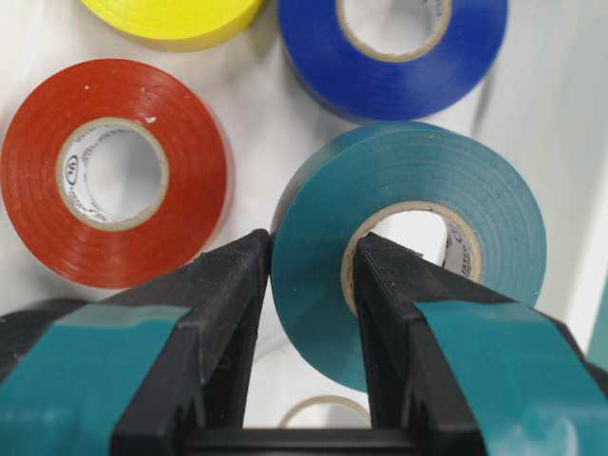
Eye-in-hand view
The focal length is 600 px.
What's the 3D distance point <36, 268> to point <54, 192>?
I get 3.9cm.
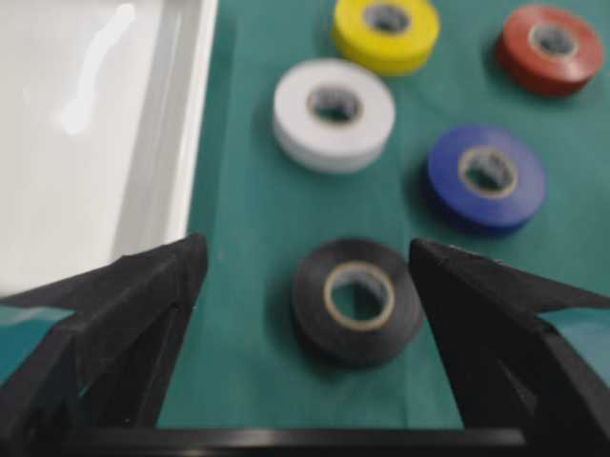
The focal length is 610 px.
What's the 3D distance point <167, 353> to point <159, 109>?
I get 26.5cm.
